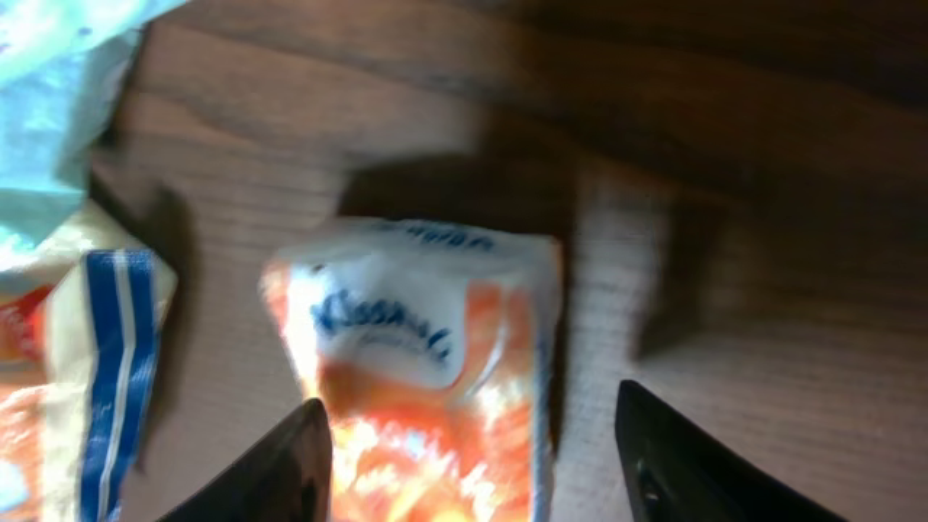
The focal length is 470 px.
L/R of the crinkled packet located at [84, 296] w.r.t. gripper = left
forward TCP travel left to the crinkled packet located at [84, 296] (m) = 0.022
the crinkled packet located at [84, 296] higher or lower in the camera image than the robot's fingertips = higher
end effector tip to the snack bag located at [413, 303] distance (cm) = 3.3
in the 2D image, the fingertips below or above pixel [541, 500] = above
